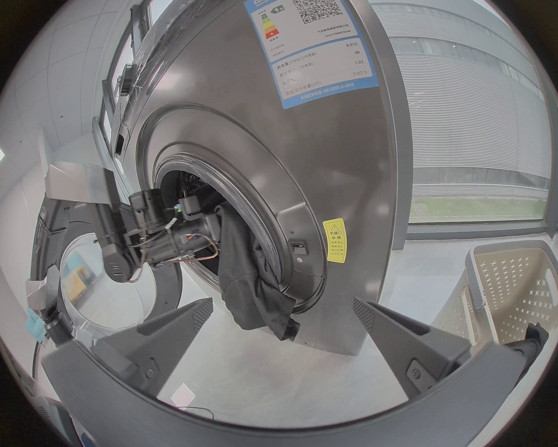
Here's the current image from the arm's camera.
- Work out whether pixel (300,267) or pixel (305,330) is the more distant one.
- It's pixel (305,330).
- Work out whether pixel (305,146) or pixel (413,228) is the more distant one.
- It's pixel (413,228).
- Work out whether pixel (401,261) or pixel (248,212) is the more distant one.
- It's pixel (401,261).
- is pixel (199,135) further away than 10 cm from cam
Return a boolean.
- true
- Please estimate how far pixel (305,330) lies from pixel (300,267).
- The distance is about 24.1 cm.
